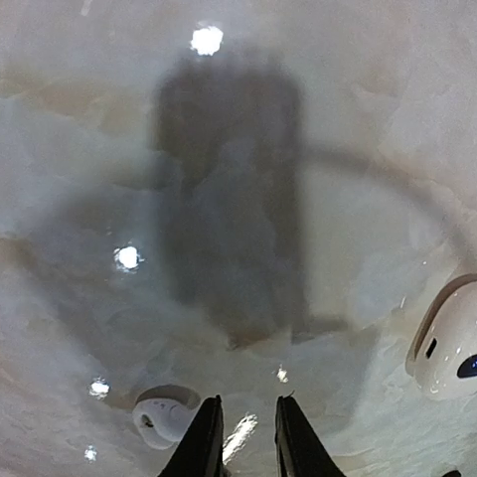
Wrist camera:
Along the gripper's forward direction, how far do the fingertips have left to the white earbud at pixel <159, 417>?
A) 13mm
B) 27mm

A

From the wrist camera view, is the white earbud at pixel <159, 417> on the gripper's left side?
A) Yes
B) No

A

